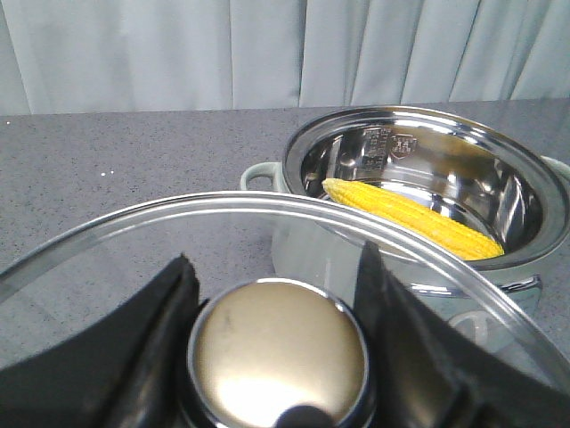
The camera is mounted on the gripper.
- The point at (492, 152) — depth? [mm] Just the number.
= 426
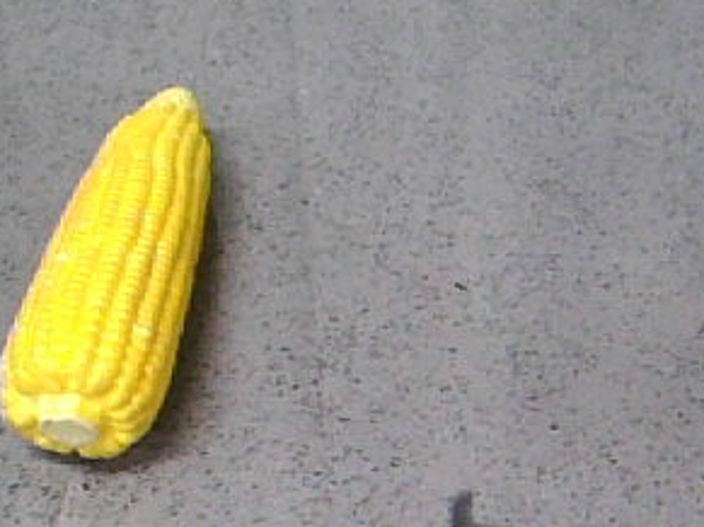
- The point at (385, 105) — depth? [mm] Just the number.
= 537
